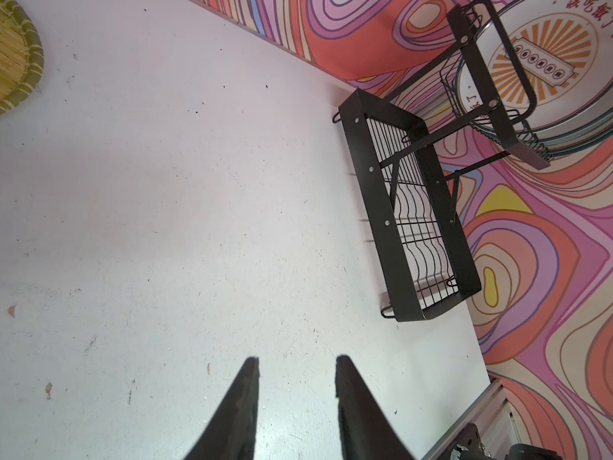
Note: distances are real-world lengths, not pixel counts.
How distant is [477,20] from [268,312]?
17.75 inches

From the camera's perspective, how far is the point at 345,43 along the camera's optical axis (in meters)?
0.56

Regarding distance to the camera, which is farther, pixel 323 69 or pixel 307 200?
pixel 323 69

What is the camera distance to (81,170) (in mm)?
240

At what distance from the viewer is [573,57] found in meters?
0.34

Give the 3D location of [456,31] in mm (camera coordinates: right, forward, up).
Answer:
(204, 356, 255)

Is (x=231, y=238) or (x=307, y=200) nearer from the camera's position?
(x=231, y=238)

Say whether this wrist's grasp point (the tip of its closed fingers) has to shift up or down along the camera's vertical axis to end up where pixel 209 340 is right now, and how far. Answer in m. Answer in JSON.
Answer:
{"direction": "down", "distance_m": 0.061}

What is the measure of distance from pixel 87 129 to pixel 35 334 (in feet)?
0.60

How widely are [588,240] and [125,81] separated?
0.85 meters

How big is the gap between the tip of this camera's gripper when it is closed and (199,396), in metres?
0.21

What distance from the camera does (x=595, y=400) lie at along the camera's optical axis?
54.2 centimetres

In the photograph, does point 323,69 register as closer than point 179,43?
No

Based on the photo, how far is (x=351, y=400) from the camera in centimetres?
7.4

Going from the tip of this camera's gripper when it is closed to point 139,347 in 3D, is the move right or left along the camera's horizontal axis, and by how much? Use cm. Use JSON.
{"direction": "left", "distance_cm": 15.0}

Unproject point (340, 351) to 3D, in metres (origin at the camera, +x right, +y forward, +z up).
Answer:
(0.049, 0.376, -0.164)

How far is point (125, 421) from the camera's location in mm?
213

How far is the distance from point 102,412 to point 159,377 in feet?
0.14

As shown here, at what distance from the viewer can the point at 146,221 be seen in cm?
26.4

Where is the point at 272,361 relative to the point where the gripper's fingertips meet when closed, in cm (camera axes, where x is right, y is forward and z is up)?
(-3.7, 21.2, -9.8)

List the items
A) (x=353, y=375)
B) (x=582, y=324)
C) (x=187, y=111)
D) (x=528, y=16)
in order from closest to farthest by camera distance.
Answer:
(x=353, y=375)
(x=187, y=111)
(x=528, y=16)
(x=582, y=324)

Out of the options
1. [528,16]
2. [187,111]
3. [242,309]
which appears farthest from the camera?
[528,16]

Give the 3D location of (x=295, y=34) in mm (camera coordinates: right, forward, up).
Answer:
(-23, 511, 368)

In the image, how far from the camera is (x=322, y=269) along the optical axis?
0.40 metres

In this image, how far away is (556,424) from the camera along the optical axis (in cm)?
58.4

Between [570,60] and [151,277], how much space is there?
1.849 ft

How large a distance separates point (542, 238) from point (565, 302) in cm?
13.3
